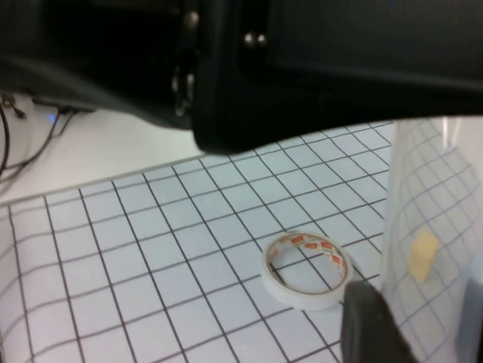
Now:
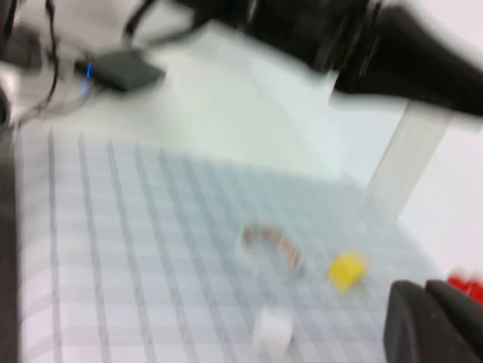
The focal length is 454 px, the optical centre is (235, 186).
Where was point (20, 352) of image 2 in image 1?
out of view
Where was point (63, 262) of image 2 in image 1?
out of view
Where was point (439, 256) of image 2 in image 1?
out of view
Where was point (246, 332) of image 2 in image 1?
out of view
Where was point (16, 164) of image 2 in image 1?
out of view
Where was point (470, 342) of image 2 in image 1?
on the gripper
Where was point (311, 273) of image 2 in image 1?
hidden
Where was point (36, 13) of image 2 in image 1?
out of view
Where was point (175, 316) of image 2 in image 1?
out of view
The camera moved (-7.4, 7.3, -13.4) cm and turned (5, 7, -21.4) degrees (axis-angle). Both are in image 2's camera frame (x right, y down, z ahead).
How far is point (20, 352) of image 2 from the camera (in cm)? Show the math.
Same point in image 1: out of view, so can't triangulate
Depth ≈ 35.7 cm
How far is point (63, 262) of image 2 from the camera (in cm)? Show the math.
Same point in image 1: out of view, so can't triangulate
Depth ≈ 43.6 cm
